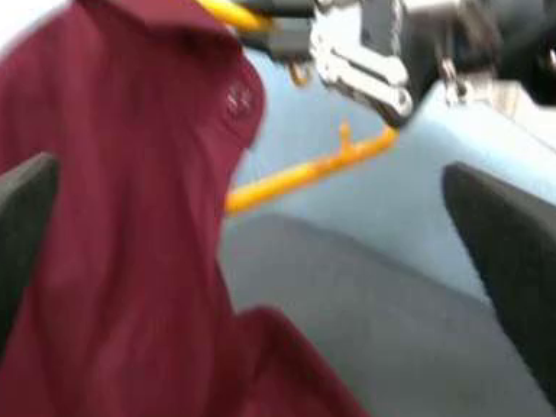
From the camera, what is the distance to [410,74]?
0.27 m

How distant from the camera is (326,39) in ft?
0.95

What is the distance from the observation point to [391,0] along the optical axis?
0.27 metres

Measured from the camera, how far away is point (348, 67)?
0.28m

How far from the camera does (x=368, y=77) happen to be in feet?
0.90

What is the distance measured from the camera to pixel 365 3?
0.28 metres

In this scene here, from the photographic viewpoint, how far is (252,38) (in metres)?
0.30

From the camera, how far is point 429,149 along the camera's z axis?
554mm
